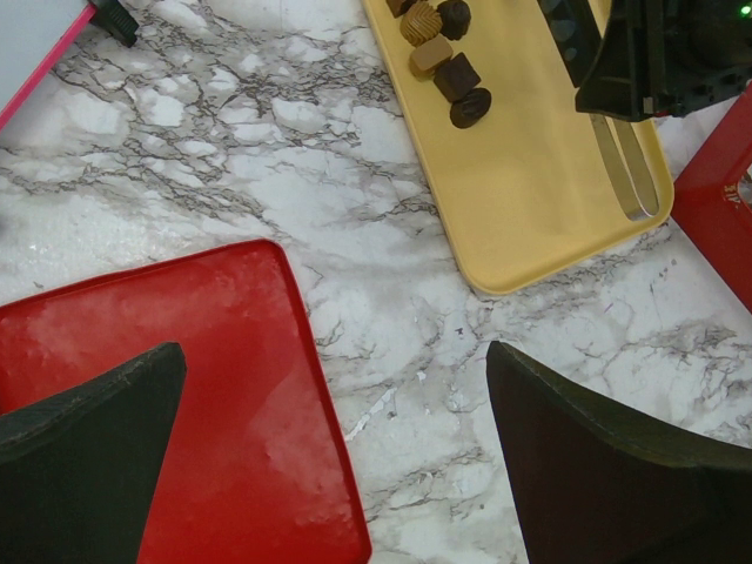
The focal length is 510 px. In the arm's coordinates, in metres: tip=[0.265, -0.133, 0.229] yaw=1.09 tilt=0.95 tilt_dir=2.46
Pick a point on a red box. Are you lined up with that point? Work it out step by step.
Red box: pixel (714, 217)
Where the gripper would land if lowered vertically: (259, 331)
Offset right in the image ≈ 0.374 m
Offset up in the image ≈ 0.094 m
Image right, in the arm's axes = (cos(yaw), sin(yaw)) = (cos(1.09), sin(1.09)) = (0.462, 0.887)
Image up, in the arm's axes = (-sin(yaw), cos(yaw)) = (-0.887, 0.462)
Move = offset right × image right + offset up × image up = 0.374 × (0.462, 0.887) + 0.094 × (-0.887, 0.462) = (0.089, 0.375) m
New position = tip + move = (0.265, -0.133) + (0.089, 0.375) = (0.354, 0.242) m
Length of the move = √(0.089² + 0.375²) = 0.385 m
Lined up (within 0.02 m)? 0.385 ≥ 0.02, so no
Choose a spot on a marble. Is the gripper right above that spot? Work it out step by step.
Marble: pixel (196, 141)
Where the gripper would land if lowered vertically: (259, 331)
Offset right in the image ≈ -0.044 m
Offset up in the image ≈ 0.130 m
Image right, in the arm's axes = (cos(yaw), sin(yaw)) = (cos(1.09), sin(1.09)) = (0.462, 0.887)
Image up, in the arm's axes = (-sin(yaw), cos(yaw)) = (-0.887, 0.462)
Move = offset right × image right + offset up × image up = -0.044 × (0.462, 0.887) + 0.130 × (-0.887, 0.462) = (-0.136, 0.021) m
New position = tip + move = (0.265, -0.133) + (-0.136, 0.021) = (0.129, -0.112) m
Length of the move = √((-0.136)² + 0.021²) = 0.138 m
Lined up (within 0.02 m)? 0.138 ≥ 0.02, so no
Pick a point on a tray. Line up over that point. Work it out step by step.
Tray: pixel (531, 216)
Where the gripper would land if lowered vertically: (259, 331)
Offset right in the image ≈ 0.218 m
Offset up in the image ≈ 0.091 m
Image right, in the arm's axes = (cos(yaw), sin(yaw)) = (cos(1.09), sin(1.09)) = (0.462, 0.887)
Image up, in the arm's axes = (-sin(yaw), cos(yaw)) = (-0.887, 0.462)
Move = offset right × image right + offset up × image up = 0.218 × (0.462, 0.887) + 0.091 × (-0.887, 0.462) = (0.020, 0.235) m
New position = tip + move = (0.265, -0.133) + (0.020, 0.235) = (0.285, 0.102) m
Length of the move = √(0.020² + 0.235²) = 0.236 m
Lined up before the move (within 0.02 m)? 0.236 ≥ 0.02, so no
